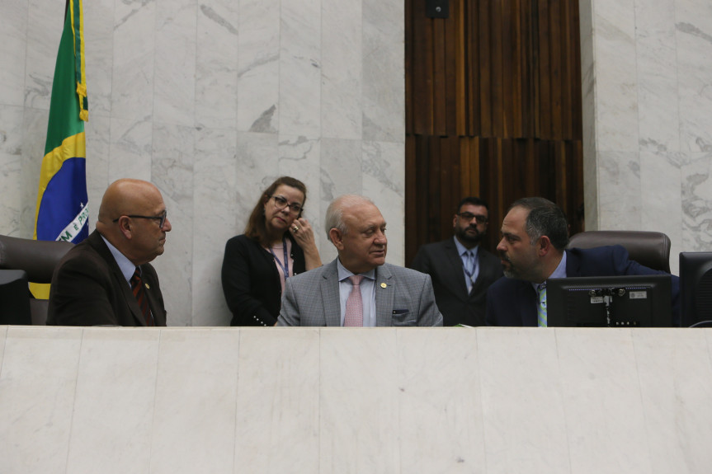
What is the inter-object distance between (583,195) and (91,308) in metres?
4.20

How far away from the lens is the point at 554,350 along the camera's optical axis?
86.4 inches

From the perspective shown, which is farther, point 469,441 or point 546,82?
point 546,82

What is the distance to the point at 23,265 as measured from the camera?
3.53 meters

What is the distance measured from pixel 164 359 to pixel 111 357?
0.14 metres

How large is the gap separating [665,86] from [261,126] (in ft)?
9.92

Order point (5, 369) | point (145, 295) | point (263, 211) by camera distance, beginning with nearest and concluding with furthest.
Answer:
point (5, 369) < point (145, 295) < point (263, 211)

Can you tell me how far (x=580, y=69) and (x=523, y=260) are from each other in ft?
10.1

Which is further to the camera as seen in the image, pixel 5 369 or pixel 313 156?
pixel 313 156

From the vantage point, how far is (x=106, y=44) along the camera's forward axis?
16.4 ft

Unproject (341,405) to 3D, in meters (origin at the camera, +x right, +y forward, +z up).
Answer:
(-0.04, 2.09, -0.46)

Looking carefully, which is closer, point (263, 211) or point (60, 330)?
point (60, 330)

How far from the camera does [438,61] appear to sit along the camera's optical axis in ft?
19.2

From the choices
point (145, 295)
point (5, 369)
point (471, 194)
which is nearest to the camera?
point (5, 369)

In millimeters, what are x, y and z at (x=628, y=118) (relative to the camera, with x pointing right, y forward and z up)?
(2006, 5676, 875)

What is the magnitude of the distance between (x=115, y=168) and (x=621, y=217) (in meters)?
3.53

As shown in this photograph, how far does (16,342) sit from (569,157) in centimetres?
479

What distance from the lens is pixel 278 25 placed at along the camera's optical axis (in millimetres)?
5312

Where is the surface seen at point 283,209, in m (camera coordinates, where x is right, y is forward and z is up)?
(-0.43, 4.61, 0.16)

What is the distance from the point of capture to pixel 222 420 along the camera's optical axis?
204 cm

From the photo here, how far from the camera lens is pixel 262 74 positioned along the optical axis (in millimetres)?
5242

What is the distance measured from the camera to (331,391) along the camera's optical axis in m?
2.10

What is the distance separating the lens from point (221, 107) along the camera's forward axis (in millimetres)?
5145
